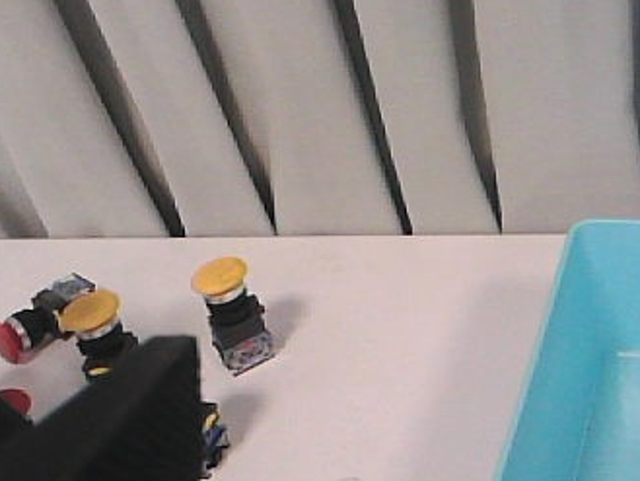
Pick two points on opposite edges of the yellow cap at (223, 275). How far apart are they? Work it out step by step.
Actual size ≈ 3.7 cm
Endpoints: (193, 285), (245, 268)
Size in pixels = sqrt((245 - 193)^2 + (285 - 268)^2) = 55 px
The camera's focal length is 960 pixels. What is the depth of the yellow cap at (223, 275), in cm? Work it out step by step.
Distance from the camera = focal length * actual size / size in pixels = 960 * 3.7 / 55 = 64.6 cm
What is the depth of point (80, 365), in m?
0.730
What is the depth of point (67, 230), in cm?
89.7
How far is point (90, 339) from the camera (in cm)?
65.8
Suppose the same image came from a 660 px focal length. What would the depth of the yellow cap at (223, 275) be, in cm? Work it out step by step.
Distance from the camera = focal length * actual size / size in pixels = 660 * 3.7 / 55 = 44.4 cm
